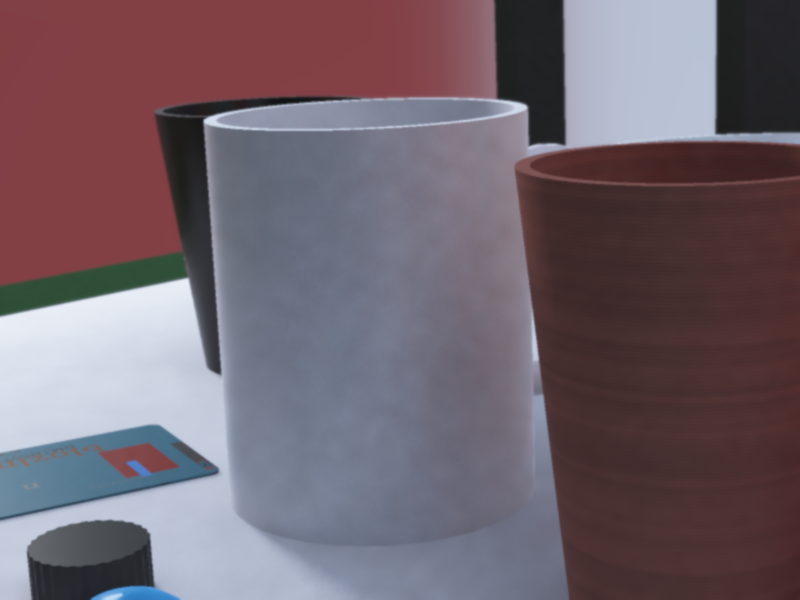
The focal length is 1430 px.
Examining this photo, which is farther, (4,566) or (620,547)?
(4,566)

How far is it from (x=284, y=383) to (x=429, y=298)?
41 millimetres

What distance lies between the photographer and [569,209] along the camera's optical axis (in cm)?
25.8

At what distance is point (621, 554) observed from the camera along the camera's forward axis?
0.274 metres

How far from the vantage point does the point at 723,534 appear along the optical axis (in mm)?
266

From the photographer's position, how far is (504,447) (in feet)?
1.164

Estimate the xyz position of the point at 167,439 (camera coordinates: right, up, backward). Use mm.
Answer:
(-70, -42, -430)

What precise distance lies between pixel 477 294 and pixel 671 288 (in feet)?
0.306

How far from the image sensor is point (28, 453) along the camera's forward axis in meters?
0.422

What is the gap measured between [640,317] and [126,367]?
0.299 m

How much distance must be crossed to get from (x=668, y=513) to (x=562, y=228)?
2.24 inches

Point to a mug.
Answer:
(374,316)

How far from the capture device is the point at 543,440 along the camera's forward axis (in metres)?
0.418

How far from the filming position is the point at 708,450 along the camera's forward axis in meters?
0.261

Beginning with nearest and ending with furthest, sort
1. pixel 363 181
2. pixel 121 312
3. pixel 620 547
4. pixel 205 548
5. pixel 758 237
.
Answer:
pixel 758 237 < pixel 620 547 < pixel 363 181 < pixel 205 548 < pixel 121 312

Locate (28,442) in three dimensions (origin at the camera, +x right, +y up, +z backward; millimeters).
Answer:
(-113, -43, -436)

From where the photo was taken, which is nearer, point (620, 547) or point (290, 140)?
point (620, 547)

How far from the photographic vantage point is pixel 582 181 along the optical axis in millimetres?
256
